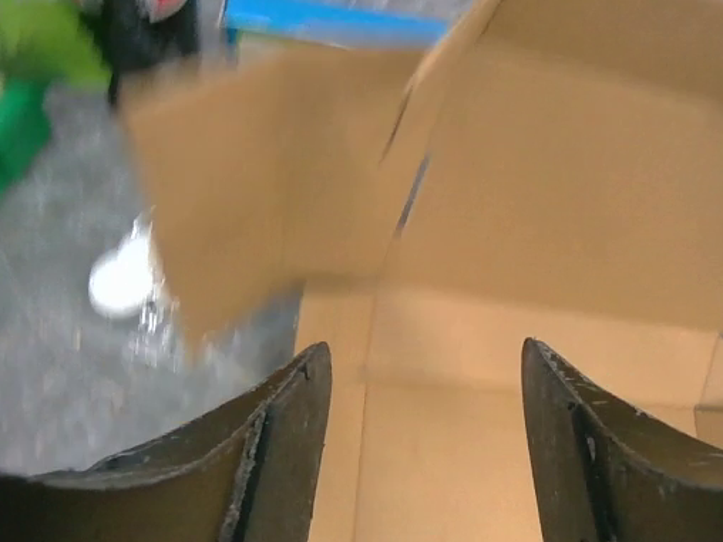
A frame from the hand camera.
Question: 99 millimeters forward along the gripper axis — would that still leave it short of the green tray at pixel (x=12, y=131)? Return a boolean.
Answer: True

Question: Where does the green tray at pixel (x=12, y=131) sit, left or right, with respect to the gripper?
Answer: left

